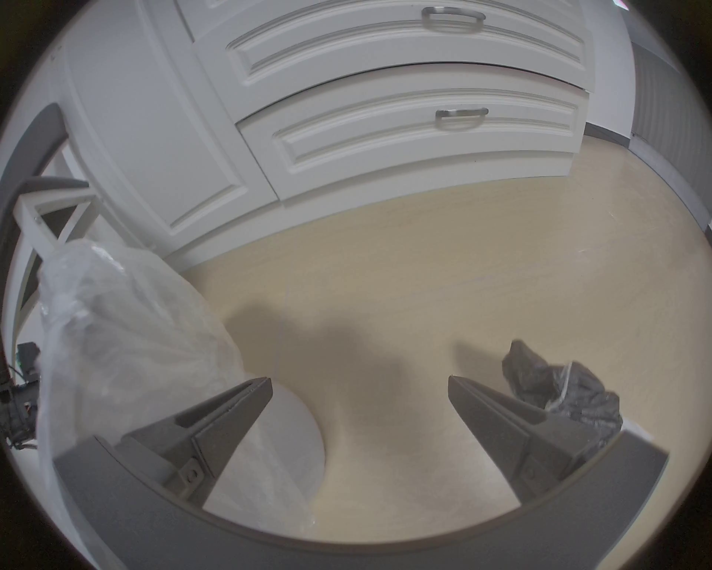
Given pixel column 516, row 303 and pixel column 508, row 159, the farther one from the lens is pixel column 508, row 159.
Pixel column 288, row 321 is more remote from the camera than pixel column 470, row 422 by 235 mm.
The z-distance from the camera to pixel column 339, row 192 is 398 mm.
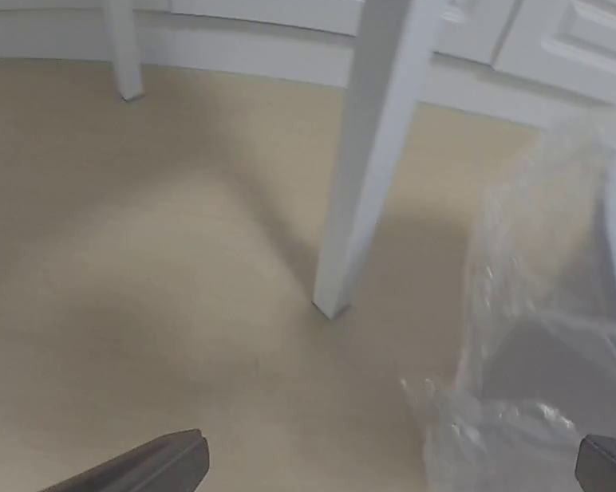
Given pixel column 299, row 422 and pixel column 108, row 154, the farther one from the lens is pixel column 108, row 154.
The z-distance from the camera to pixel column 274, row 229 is 404 mm.
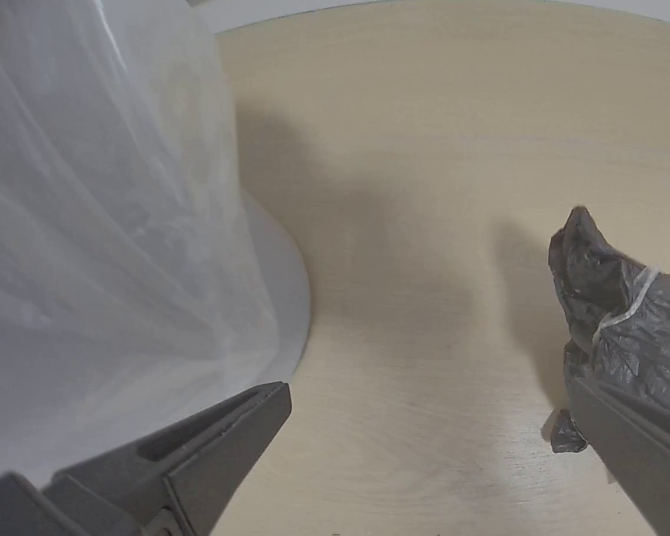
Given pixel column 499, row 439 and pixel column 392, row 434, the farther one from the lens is pixel column 392, row 434.
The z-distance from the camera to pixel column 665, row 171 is 159 mm.
